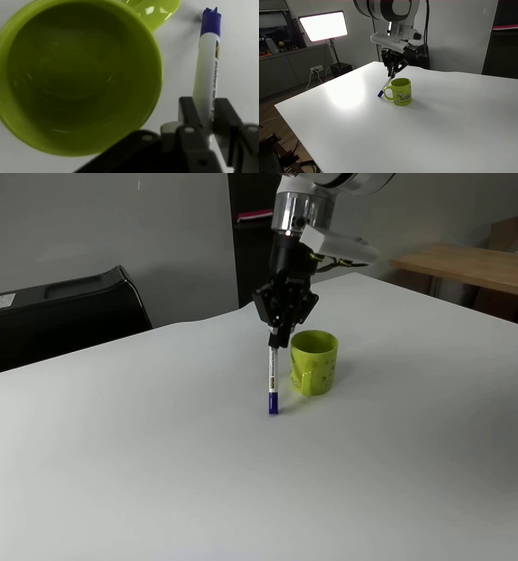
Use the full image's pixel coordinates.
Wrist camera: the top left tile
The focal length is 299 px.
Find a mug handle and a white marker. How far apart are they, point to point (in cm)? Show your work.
Mug handle: at (156, 2), depth: about 16.2 cm
White marker: at (207, 65), depth: about 18.4 cm
Offset across the image: about 4.5 cm
Depth offset = 18.4 - 16.2 = 2.2 cm
Total distance = sqrt(offset across the image^2 + depth offset^2) = sqrt(4.5^2 + 2.2^2) = 5.0 cm
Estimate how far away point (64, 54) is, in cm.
21.6
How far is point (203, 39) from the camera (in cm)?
19.7
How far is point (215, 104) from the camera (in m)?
0.165
